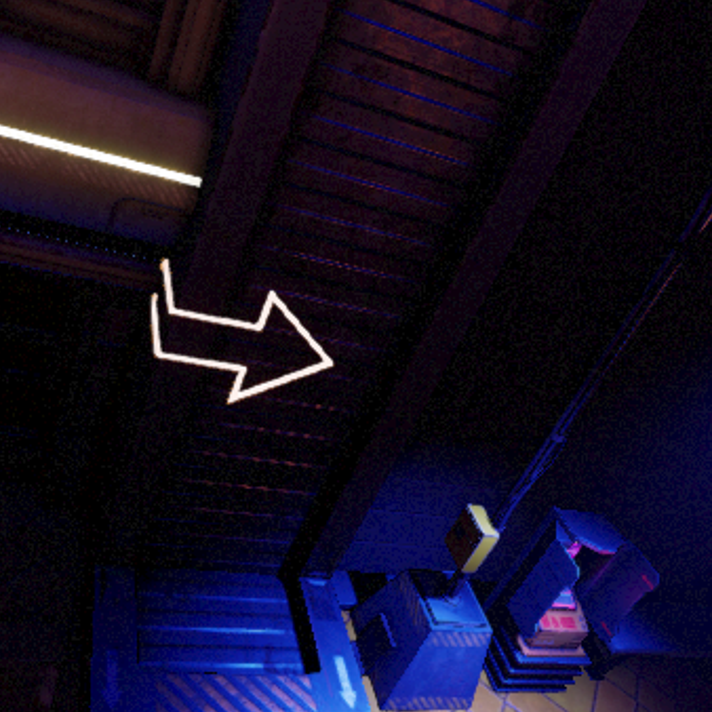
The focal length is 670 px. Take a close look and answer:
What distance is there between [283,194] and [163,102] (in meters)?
1.13

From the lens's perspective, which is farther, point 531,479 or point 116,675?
point 531,479

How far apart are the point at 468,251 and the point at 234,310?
196cm

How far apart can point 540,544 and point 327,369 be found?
317 cm

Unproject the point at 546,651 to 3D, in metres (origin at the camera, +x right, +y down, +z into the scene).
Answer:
(1.93, 3.07, 7.67)

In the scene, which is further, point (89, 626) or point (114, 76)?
point (89, 626)

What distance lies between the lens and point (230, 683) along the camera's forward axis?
6.01 m

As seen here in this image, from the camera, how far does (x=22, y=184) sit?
4.54 meters

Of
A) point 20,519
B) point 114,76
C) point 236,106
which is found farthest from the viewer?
point 20,519

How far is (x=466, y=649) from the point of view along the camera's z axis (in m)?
7.03

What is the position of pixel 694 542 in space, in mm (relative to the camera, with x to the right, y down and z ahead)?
(4430, 2435, 9877)

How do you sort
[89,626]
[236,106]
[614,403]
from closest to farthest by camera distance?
[236,106] → [89,626] → [614,403]

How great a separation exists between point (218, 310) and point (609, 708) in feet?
21.6

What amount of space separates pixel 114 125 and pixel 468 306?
321 cm

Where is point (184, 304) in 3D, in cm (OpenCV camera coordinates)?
(-134, -41, 503)

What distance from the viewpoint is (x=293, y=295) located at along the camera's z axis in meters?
5.54

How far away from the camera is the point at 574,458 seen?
812 cm

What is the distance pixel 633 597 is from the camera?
7.58m

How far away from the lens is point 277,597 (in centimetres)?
728

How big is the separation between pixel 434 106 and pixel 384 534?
4.90 metres

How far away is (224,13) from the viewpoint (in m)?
4.87

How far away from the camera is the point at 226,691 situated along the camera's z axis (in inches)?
233

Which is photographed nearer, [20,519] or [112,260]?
[112,260]
